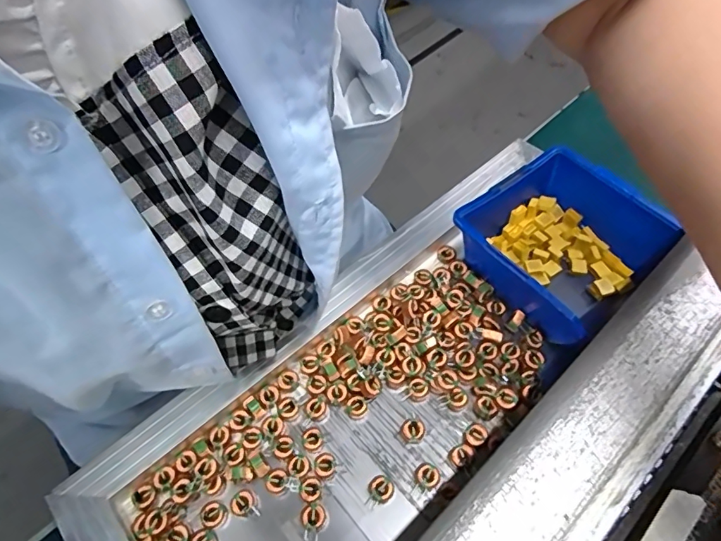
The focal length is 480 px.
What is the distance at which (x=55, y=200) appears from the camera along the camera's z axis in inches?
6.55

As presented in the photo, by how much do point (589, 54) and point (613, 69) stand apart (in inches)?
0.81

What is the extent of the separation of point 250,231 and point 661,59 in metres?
0.191

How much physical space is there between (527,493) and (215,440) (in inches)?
8.31

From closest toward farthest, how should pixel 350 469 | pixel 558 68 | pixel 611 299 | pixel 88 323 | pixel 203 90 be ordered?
1. pixel 203 90
2. pixel 88 323
3. pixel 350 469
4. pixel 611 299
5. pixel 558 68

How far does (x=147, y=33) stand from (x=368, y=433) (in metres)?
0.268

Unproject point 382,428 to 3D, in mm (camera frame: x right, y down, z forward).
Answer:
(15, 109, 330)

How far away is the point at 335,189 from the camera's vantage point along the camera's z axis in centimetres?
21.2

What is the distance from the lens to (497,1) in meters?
0.216

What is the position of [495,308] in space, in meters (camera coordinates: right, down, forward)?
(0.104, 0.030, 0.369)

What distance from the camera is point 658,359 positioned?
22.5 centimetres

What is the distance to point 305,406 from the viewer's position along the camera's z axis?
1.095ft

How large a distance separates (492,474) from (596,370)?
0.235 ft

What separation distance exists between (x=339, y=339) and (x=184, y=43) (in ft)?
0.796

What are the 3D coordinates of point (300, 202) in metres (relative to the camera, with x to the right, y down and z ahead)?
(-0.026, -0.029, 0.204)

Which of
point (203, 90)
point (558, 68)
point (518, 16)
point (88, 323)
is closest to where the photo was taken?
point (203, 90)

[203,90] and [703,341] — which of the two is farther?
[703,341]

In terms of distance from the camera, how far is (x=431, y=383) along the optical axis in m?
0.338

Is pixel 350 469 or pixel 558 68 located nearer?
pixel 350 469

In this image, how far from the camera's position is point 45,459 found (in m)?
1.036

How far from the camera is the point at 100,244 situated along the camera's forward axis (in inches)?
7.12

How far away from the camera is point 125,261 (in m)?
0.189

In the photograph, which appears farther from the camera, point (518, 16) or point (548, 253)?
point (548, 253)
